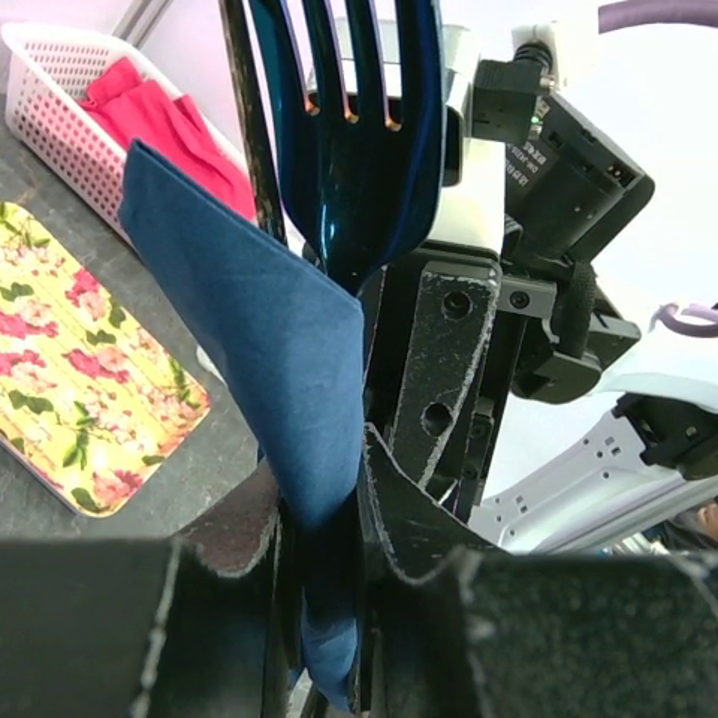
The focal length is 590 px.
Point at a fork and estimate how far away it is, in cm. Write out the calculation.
Pixel: (359, 171)
Edges: (277, 149), (443, 140)
Size in the image = √((443 - 277)² + (149 - 140)²) = 166 px
Physical size ≈ 3.1 cm
Distance = focal length · physical size / size in the image = 590 · 3.1 / 166 = 11.0 cm
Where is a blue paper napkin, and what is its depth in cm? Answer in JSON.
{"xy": [275, 325], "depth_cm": 8.5}
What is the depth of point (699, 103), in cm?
66.7
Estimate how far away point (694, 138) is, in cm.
68.2
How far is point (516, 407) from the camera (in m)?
0.893
